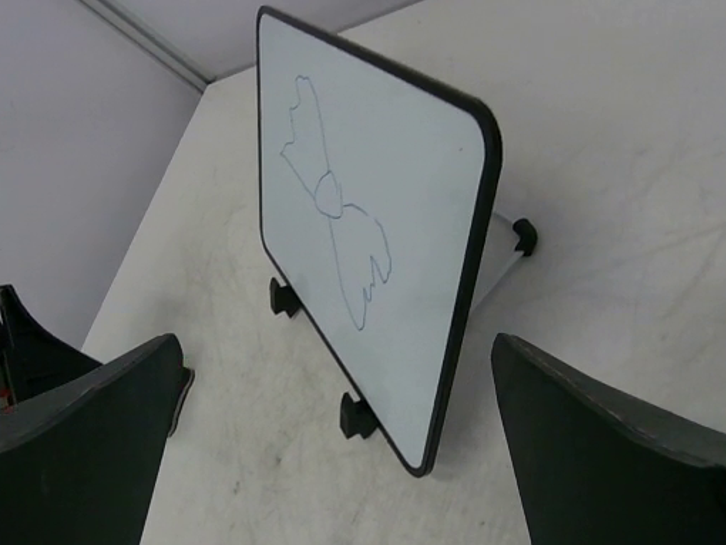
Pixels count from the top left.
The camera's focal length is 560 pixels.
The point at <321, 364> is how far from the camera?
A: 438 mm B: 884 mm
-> A: 438 mm
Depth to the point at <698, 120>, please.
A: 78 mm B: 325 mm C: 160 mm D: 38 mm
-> B: 325 mm
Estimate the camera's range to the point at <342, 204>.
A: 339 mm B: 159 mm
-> A: 339 mm
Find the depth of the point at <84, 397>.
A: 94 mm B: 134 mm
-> A: 94 mm
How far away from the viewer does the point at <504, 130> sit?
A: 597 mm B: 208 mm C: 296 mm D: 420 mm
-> D: 420 mm
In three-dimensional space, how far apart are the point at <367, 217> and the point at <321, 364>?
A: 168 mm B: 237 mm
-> A: 168 mm
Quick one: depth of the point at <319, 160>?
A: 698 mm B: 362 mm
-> B: 362 mm
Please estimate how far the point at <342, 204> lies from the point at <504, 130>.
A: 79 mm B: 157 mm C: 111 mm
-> B: 157 mm
